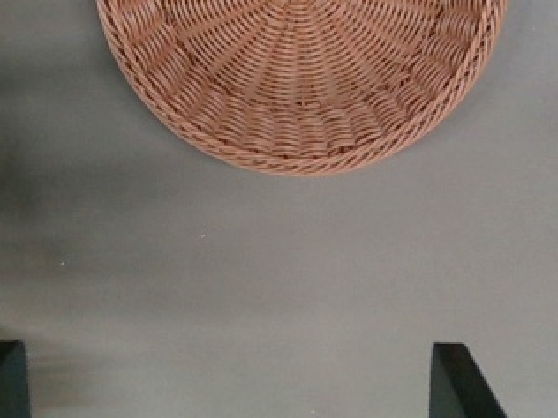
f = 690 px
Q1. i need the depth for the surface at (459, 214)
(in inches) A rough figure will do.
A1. About 24 in.

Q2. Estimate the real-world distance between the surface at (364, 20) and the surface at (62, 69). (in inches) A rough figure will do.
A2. About 10 in apart.

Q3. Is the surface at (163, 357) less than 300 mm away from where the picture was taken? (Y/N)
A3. N.

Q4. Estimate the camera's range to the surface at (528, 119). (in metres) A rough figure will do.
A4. The surface at (528, 119) sits about 0.56 m away.

